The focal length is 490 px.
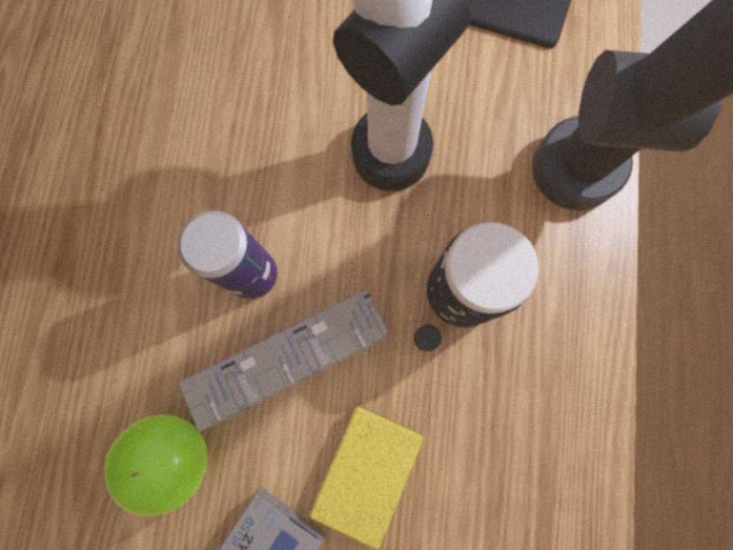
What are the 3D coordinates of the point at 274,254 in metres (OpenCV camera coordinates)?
(-0.096, -0.021, 0.511)

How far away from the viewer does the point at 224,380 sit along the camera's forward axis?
1.478 feet

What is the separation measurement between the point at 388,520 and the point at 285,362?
169mm

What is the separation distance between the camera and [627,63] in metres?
0.355

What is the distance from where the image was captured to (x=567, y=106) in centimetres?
53.6

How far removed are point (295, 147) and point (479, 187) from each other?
0.664 ft

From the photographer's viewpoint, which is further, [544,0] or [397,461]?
[544,0]

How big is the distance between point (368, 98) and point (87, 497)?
17.76 inches

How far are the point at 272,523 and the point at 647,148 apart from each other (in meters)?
0.450

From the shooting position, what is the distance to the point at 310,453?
1.558ft

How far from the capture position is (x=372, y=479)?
44.6 centimetres

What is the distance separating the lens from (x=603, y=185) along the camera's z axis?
483mm

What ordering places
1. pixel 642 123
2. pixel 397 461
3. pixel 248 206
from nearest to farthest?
pixel 642 123
pixel 397 461
pixel 248 206

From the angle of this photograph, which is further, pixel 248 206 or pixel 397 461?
pixel 248 206

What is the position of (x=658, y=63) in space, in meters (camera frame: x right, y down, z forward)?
(0.191, -0.139, 0.320)

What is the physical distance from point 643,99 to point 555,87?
0.213 metres

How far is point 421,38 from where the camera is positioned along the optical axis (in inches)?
12.08

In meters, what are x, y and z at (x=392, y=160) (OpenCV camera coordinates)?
(0.025, -0.112, 0.482)

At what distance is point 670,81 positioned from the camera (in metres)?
0.313

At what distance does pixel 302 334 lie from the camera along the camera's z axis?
45.7cm

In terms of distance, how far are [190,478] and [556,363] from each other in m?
0.356

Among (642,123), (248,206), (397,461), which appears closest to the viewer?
(642,123)
